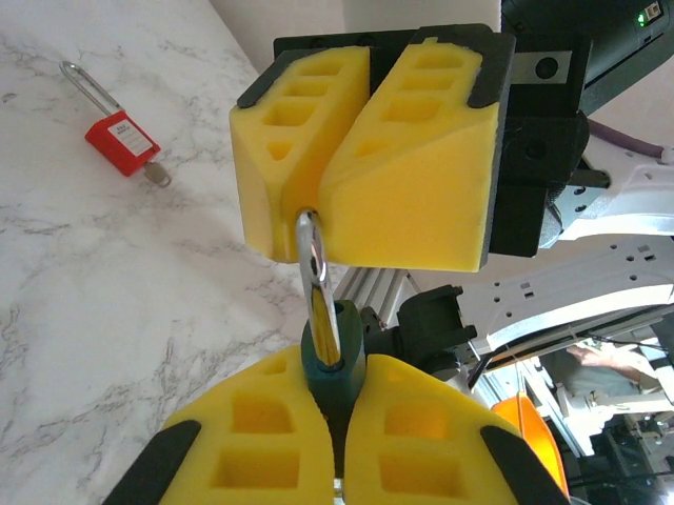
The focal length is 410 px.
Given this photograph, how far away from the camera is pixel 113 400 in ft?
0.858

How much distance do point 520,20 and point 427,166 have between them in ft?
0.465

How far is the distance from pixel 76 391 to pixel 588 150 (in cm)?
34.5

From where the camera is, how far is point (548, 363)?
4.116 ft

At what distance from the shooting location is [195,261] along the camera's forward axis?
0.371 meters

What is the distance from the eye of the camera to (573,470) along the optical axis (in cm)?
270.0

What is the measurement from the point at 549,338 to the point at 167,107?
25.17 inches

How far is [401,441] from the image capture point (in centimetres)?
6.0

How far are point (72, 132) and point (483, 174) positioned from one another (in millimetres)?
358

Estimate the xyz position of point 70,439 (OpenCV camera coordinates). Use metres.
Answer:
(-0.152, 0.108, 0.233)

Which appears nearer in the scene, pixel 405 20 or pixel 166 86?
pixel 405 20

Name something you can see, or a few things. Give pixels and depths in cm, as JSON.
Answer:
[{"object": "green padlock", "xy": [353, 345], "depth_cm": 7.7}, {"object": "small key", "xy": [158, 176], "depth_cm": 36.7}, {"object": "red padlock", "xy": [118, 142], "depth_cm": 33.6}]

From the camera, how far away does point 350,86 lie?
0.314 ft

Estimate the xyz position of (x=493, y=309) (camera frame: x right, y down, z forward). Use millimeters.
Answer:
(155, 58, 405)

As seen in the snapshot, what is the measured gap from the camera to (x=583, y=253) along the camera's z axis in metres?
0.390

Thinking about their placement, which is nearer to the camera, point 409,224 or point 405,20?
point 409,224

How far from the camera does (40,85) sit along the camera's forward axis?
0.325m

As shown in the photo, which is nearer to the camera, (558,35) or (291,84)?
(291,84)
